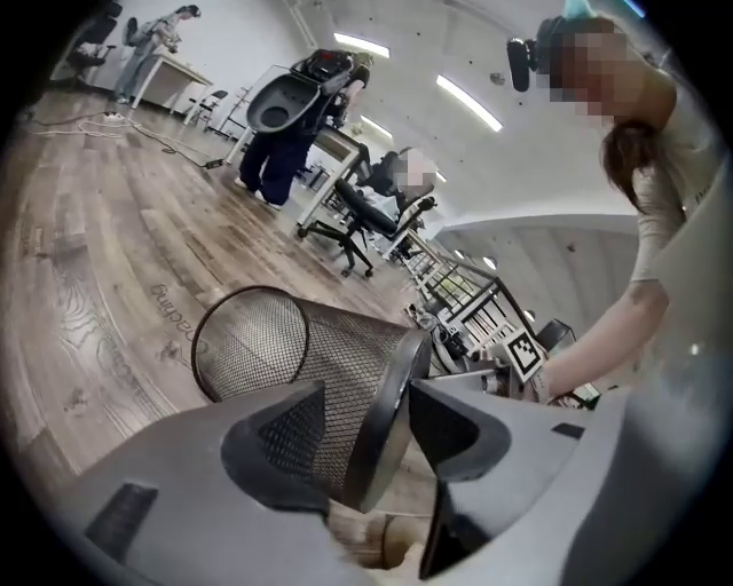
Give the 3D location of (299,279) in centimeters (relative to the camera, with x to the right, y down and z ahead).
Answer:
(-29.8, -6.0, 72.1)

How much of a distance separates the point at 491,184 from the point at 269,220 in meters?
5.853

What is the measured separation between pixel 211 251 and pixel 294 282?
33.3 cm

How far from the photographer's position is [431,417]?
0.084 meters

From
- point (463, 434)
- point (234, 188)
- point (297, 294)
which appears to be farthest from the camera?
point (234, 188)

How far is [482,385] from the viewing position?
0.185 metres

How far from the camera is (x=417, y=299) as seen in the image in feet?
8.277

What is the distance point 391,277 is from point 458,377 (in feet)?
7.239

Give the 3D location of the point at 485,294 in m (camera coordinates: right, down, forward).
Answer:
(1.558, 0.015, 2.047)

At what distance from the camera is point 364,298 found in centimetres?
109.6

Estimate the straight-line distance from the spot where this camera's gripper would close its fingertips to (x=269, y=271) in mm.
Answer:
648

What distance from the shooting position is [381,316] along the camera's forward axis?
1.069 metres

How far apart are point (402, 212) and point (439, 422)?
1.563m

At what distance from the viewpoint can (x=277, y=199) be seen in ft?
3.808

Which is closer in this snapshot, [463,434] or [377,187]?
[463,434]

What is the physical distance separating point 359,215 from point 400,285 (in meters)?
1.504

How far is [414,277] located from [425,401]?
15.359 ft

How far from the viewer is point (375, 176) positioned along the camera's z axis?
133.7 centimetres

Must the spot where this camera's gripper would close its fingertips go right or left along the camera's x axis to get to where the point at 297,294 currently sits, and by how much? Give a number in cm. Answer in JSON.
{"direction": "left", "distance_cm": 27.9}

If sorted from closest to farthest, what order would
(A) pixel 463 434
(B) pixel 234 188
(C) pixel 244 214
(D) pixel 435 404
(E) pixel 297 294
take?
1. (A) pixel 463 434
2. (D) pixel 435 404
3. (E) pixel 297 294
4. (C) pixel 244 214
5. (B) pixel 234 188

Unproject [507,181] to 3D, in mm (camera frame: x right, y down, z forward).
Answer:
(3644, -2932, 3287)

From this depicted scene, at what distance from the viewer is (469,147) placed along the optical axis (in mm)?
3366

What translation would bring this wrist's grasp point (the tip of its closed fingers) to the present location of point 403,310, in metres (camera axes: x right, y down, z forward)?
(0.314, 0.102, 1.422)

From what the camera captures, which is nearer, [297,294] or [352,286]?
[297,294]

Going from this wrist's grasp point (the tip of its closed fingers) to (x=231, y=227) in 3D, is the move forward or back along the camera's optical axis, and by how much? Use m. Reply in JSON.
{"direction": "forward", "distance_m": 0.510}

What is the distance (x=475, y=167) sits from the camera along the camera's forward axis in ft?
12.703

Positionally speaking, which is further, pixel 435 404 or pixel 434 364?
pixel 434 364
